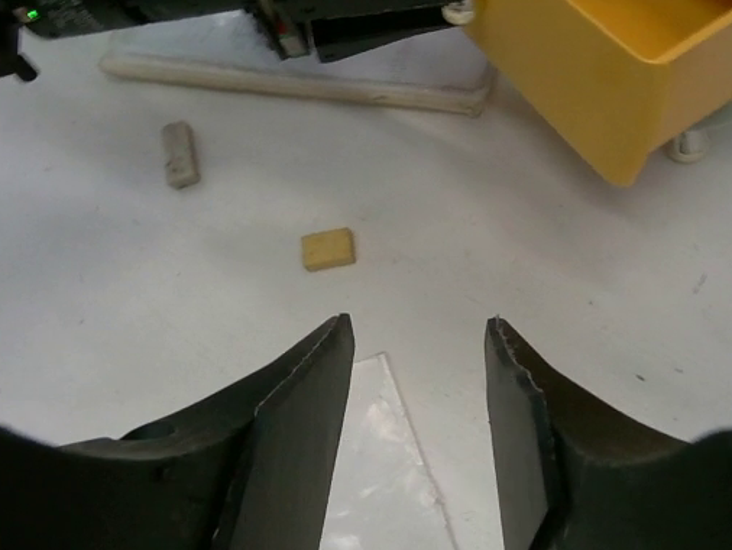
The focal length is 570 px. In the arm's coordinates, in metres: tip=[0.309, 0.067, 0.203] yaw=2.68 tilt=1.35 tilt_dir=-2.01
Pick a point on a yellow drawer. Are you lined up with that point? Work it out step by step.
Yellow drawer: pixel (630, 22)
Going straight down, the gripper lands at: (468, 447)
Error right in the image ≈ 0.096 m
Error up in the image ≈ 0.196 m
Image right, in the arm's axes = (cos(yaw), sin(yaw)) = (cos(2.68), sin(2.68)) = (-0.895, 0.445)
Image up, in the arm's axes = (-sin(yaw), cos(yaw)) = (-0.445, -0.895)
Move = error right * image right + error up * image up = 0.096 * (-0.895, 0.445) + 0.196 * (-0.445, -0.895) = (-0.173, -0.133) m
Goal = tip + move = (0.309, 0.067) + (-0.173, -0.133) = (0.136, -0.066) m
Length of the move = sqrt((-0.173)^2 + (-0.133)^2) = 0.218 m
Lined up (within 0.02 m)? 0.218 >= 0.02, so no
